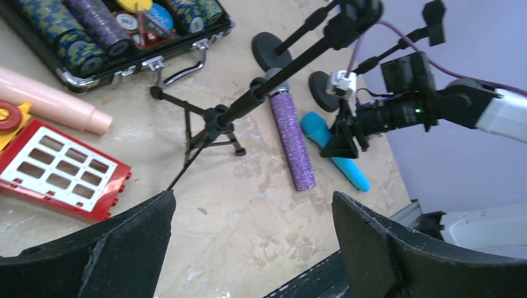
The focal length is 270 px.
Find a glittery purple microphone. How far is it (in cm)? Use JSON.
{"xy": [280, 97], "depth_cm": 49.9}
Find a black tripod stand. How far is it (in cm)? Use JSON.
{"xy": [359, 15], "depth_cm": 17.2}
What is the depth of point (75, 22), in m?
0.29
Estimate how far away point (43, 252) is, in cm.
6.7
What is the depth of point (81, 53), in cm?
28.6
